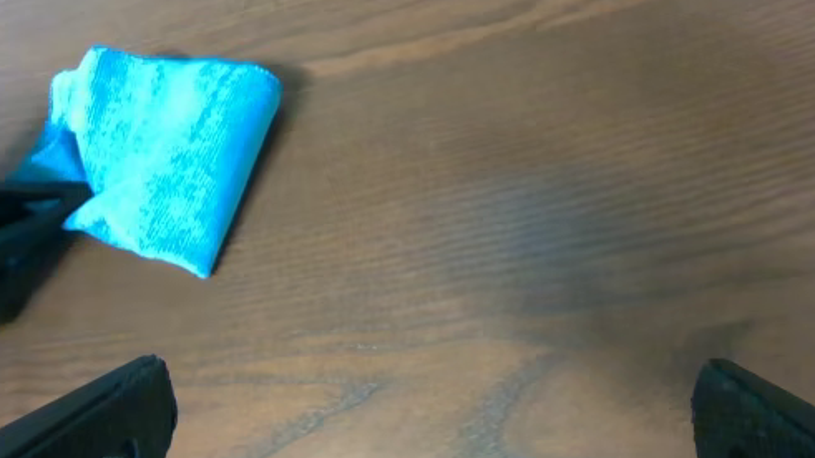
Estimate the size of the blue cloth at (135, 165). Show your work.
Actual size ≈ 11.5 cm
Edge pixels: (105, 241), (179, 60)
Apparent size = sqrt((179 - 105)^2 + (241 - 60)^2) = 196 px
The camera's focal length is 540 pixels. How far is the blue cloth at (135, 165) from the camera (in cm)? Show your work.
Distance = focal length * actual size / apparent size = 540 * 11.5 / 196 = 31.7 cm
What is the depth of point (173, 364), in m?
0.279
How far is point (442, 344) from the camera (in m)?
0.248
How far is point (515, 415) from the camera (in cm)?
22.7
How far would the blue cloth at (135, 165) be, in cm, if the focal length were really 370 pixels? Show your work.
Distance = focal length * actual size / apparent size = 370 * 11.5 / 196 = 21.7 cm
